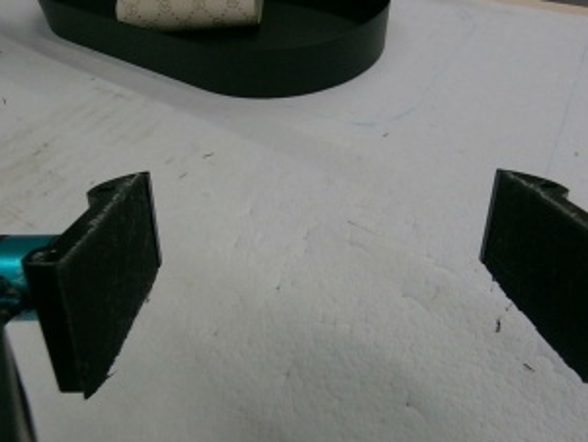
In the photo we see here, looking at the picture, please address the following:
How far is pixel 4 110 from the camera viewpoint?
25.1 cm

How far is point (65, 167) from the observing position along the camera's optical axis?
0.210m

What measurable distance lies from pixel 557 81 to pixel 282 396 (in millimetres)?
245

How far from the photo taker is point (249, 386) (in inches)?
5.34

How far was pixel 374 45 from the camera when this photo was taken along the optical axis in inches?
10.26

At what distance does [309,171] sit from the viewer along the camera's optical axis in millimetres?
205

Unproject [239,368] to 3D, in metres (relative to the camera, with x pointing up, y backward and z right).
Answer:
(-0.049, -0.140, -0.018)

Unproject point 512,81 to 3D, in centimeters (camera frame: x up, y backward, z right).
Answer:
(8.4, -25.5, 13.1)

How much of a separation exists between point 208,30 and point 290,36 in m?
0.064

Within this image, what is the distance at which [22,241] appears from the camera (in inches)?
3.19

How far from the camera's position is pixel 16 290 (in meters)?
0.075

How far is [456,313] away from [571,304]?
2.90 inches

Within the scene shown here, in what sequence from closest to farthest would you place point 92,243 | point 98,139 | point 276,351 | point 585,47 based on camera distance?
1. point 92,243
2. point 276,351
3. point 98,139
4. point 585,47

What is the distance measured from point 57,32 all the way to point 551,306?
0.363 meters

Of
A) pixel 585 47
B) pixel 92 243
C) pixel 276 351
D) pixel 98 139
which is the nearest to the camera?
pixel 92 243

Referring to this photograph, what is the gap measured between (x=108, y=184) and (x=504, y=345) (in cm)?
13.2

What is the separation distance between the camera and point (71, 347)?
7.1 cm

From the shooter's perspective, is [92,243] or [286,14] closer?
[92,243]

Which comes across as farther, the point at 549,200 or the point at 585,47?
the point at 585,47

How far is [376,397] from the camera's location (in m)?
0.132

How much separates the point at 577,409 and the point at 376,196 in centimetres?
10.5

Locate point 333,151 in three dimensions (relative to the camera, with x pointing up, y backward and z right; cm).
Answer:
(3.5, -21.4, 2.0)
